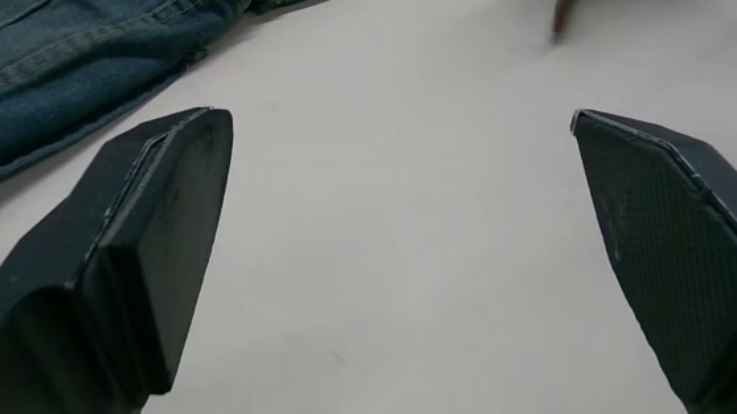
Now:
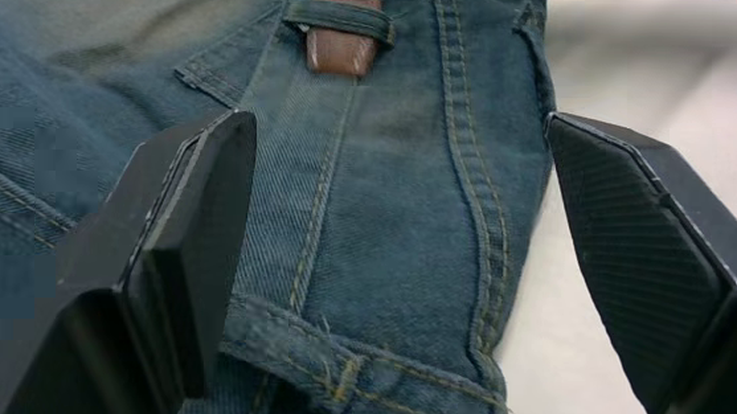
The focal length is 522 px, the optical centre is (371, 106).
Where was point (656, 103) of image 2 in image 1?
[702, 92]
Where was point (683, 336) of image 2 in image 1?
on the gripper
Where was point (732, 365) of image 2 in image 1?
on the gripper
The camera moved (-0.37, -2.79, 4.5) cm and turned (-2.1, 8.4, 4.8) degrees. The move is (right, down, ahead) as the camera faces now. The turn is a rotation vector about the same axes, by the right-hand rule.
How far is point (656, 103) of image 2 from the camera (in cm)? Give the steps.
Same point in image 1: (702, 92)
Lens distortion: small
With the camera's turn undone = (702, 92) rotated by (2.1, -8.4, -4.8) degrees = (601, 52)
Parallax in x = 601 − 656 = -55 px
Pixels from centre = 601 − 371 = 230 px
Depth = (focal length × move right − pixels from centre × move ahead) / parallax = (522 × (-0.37) − 230 × 4.5) / (-55) = (-193.14 − 1035) / (-55) = -1228.14 / (-55) = 22.3 cm
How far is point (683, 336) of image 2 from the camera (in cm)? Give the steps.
Same point in image 1: it moves with the camera, so can't triangulate
Estimated depth ≈ 6.1 cm
